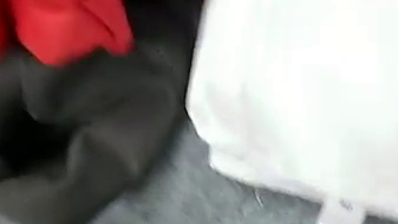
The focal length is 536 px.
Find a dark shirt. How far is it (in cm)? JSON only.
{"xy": [50, 139], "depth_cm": 19.9}
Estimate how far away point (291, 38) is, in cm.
20.6
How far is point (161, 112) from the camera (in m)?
0.194
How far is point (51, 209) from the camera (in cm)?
17.2
